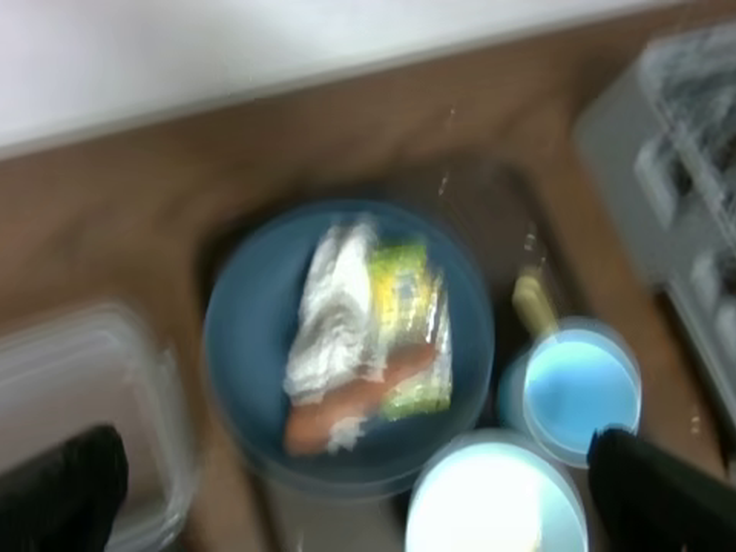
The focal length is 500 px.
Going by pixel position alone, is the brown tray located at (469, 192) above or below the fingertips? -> above
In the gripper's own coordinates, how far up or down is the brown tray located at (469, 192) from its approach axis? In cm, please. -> down: 5.6 centimetres
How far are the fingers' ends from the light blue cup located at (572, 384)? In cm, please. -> 29.7 centimetres
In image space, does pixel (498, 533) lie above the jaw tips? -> no
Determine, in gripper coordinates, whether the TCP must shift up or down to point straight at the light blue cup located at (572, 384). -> down
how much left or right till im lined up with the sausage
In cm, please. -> left: 0.4 centimetres
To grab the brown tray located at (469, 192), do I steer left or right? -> right
